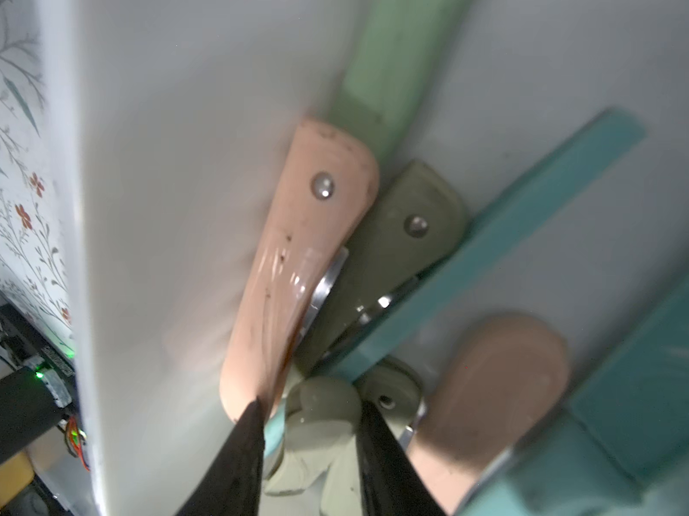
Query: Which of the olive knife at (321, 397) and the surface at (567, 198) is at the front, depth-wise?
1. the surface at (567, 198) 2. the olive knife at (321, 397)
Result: 1
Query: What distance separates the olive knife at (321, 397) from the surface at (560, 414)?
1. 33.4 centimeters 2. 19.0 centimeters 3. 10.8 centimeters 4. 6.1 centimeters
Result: 4
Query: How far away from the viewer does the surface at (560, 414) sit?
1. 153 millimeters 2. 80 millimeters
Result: 2
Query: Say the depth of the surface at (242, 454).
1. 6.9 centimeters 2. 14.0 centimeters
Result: 1
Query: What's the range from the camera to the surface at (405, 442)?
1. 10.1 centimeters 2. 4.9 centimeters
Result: 1
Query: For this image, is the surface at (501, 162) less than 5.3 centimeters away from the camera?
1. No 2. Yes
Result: 1
